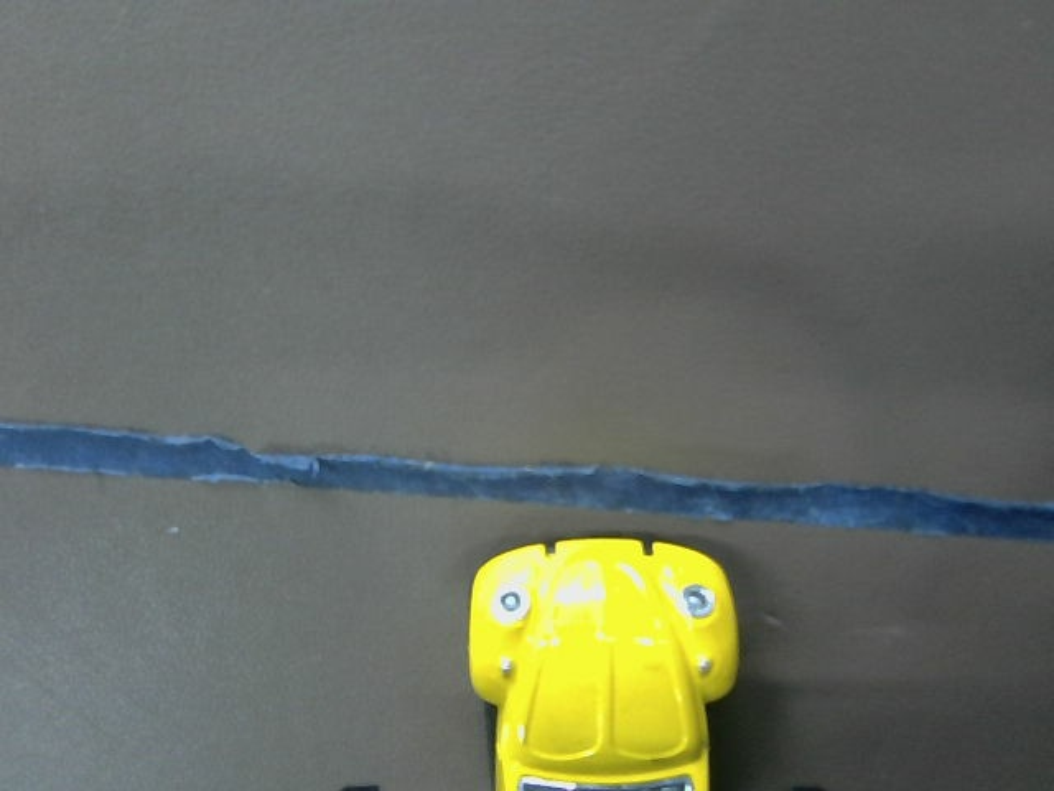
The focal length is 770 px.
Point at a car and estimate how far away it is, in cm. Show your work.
Position in the image: (605, 638)
Edges: (470, 664), (736, 664)
Size in the image = 736 - 470 = 266 px
Physical size ~ 4.6 cm
Depth = focal length * physical size / size in the image = 770 * 4.6 / 266 = 13.3 cm
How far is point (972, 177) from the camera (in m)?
0.115
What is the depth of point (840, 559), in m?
0.147
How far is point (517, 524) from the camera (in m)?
0.145
